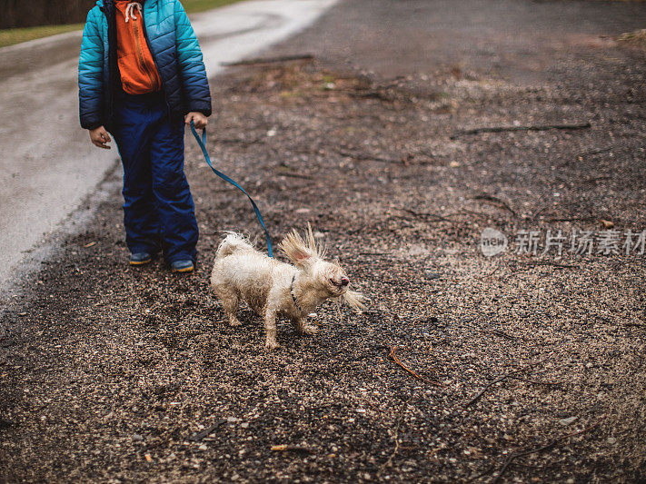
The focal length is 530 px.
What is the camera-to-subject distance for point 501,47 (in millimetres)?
10701

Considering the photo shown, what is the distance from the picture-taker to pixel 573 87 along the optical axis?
7.94 meters

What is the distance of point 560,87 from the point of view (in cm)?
797

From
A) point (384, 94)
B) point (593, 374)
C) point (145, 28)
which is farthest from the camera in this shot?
point (384, 94)

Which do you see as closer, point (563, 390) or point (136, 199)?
point (563, 390)

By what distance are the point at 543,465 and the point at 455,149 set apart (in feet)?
14.7

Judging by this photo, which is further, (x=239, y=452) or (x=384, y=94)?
(x=384, y=94)

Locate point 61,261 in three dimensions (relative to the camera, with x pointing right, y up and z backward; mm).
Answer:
(-2044, -149, -4085)

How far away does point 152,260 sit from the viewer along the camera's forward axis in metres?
4.11

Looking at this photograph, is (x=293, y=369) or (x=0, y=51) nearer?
(x=293, y=369)

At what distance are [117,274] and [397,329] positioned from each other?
212 centimetres

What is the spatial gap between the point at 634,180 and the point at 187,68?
14.4ft

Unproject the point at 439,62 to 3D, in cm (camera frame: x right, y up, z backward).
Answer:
(212, 328, -960)

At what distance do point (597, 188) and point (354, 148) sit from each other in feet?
8.71

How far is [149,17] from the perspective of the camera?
344 centimetres

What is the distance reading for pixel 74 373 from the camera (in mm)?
2884

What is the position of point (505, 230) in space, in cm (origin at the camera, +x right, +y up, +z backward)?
(158, 10, -456)

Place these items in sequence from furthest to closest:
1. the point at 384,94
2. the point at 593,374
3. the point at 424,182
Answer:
1. the point at 384,94
2. the point at 424,182
3. the point at 593,374

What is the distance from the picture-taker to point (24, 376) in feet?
9.38

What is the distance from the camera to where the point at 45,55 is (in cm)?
938

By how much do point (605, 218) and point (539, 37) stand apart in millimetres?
8475

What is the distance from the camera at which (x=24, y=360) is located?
117 inches

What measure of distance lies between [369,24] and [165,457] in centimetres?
1406
